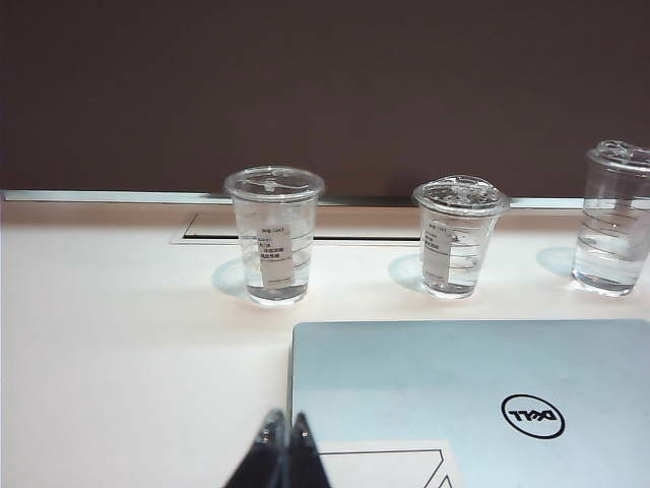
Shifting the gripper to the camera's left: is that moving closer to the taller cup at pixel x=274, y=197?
Yes.
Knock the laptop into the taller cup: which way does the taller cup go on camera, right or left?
Left.
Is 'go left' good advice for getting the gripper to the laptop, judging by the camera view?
No.
